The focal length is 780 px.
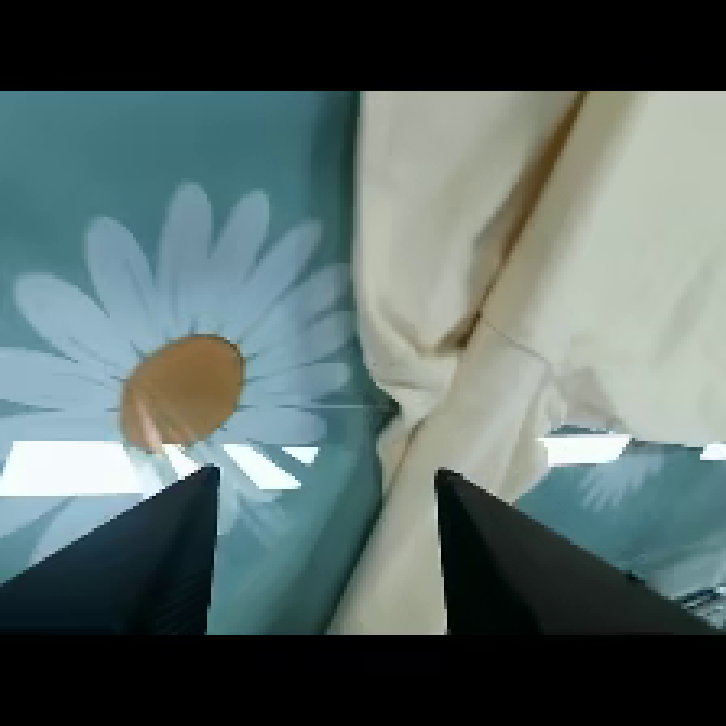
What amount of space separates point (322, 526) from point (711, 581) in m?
0.51

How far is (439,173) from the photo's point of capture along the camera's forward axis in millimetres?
245

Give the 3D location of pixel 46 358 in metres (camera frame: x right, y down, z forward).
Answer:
(-0.071, -0.004, 0.190)

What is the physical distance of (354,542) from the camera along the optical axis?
0.31 m

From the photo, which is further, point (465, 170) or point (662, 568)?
point (662, 568)

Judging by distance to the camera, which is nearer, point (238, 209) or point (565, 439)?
point (238, 209)

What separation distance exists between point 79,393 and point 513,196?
0.16 m

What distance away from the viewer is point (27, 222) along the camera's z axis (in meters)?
0.17

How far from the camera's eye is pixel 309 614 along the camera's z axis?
12.24 inches

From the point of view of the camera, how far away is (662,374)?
1.291ft

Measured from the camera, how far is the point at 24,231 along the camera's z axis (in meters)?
0.17

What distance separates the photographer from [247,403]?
0.781ft

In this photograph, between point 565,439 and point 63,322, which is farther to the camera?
point 565,439

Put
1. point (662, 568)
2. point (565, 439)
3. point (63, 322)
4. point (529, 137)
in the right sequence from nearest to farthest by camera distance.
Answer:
point (63, 322), point (529, 137), point (565, 439), point (662, 568)

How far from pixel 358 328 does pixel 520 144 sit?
83 millimetres

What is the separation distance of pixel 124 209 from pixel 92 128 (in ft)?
0.07

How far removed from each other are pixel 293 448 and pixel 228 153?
0.10m

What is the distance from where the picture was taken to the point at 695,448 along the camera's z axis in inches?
19.29

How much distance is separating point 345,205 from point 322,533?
126 mm

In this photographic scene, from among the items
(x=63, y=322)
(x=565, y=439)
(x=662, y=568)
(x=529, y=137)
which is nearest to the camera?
(x=63, y=322)

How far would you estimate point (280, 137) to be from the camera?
204mm

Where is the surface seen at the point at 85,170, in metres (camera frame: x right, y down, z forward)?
(-0.057, -0.047, 0.176)

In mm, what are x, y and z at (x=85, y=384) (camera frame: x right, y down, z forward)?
(-65, 2, 200)
